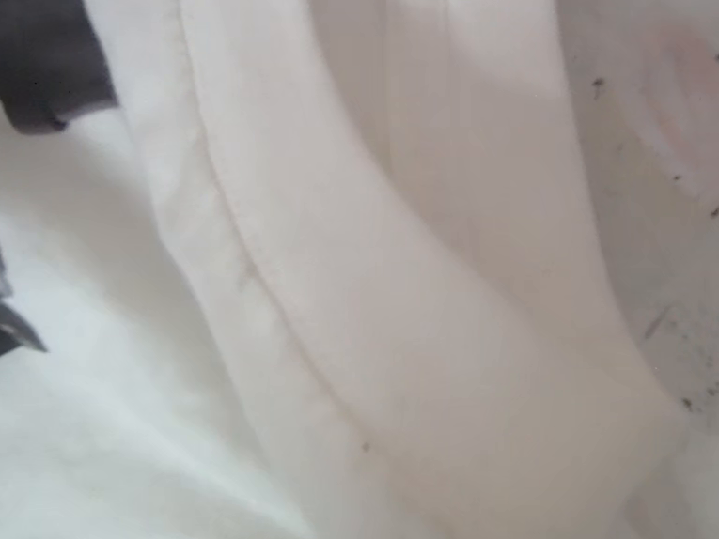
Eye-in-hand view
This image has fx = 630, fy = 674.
The camera sees the point at 96,160 at a depth of 131mm.
The estimated distance from the point at 66,318 to the point at 7,152 is 31mm.
From the viewpoint of this photo, the point at 76,394 is 138mm away.
In the real scene, the point at 687,264 and the point at 96,160 are separated by 119mm, point to point.
The distance from the point at 678,470 to the point at 76,394 is 125mm.
The estimated depth of the point at 511,47 from the camera is 115mm.
The range from the camera to the point at 7,152 is 127mm.
